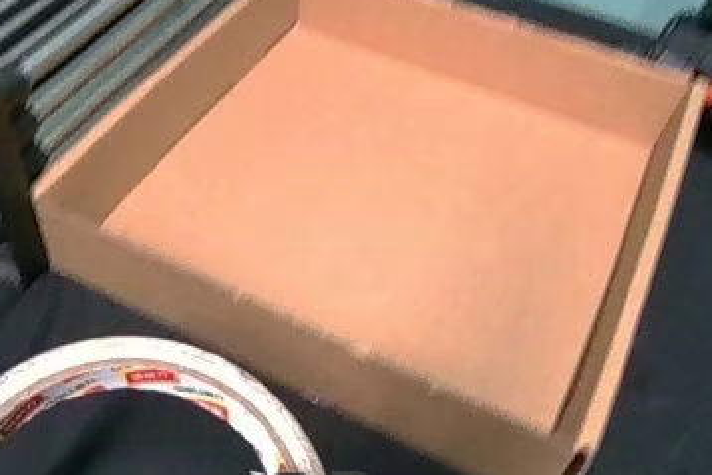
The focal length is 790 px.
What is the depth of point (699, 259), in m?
0.315
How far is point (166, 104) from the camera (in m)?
0.329
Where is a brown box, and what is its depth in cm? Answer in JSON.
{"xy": [390, 191], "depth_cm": 33.3}
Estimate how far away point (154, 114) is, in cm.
32.2
